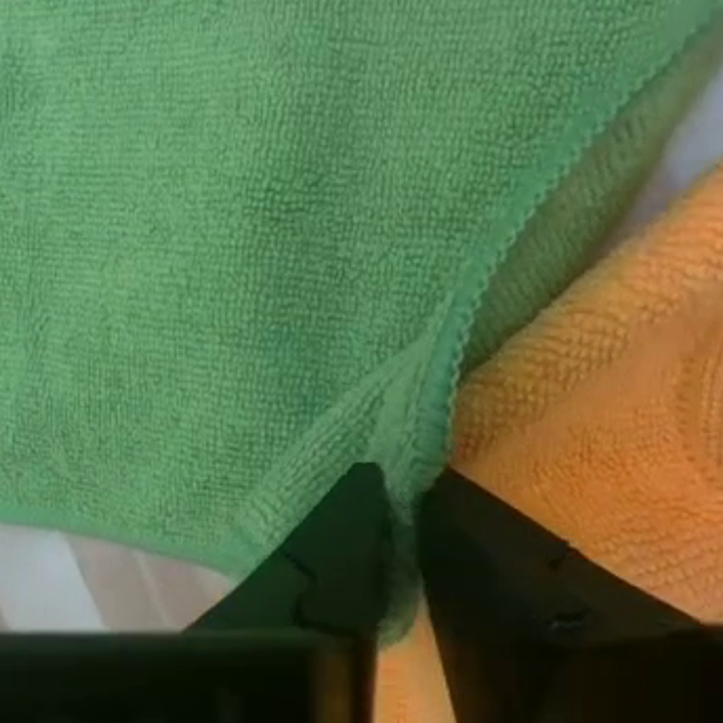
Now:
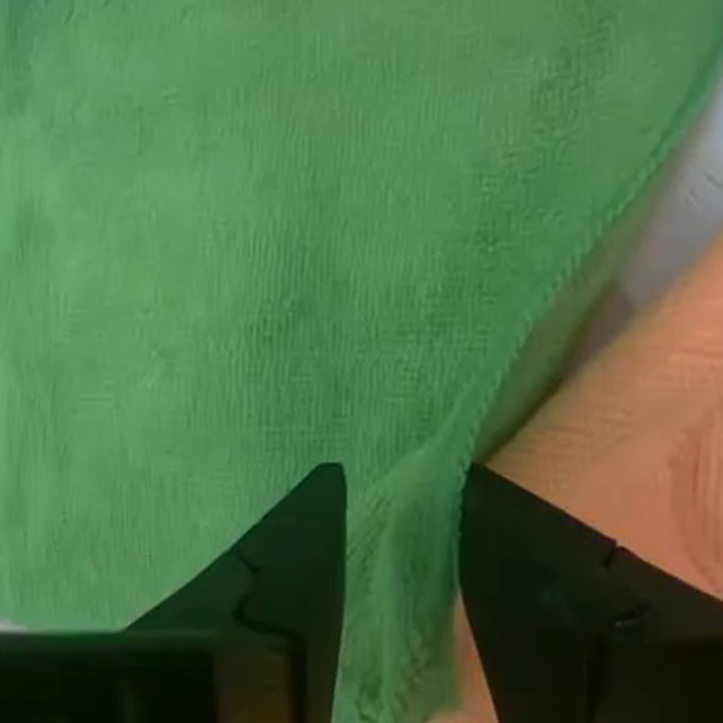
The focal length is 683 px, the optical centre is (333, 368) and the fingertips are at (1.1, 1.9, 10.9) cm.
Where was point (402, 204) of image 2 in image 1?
[433, 86]
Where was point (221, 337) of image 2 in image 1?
[223, 215]
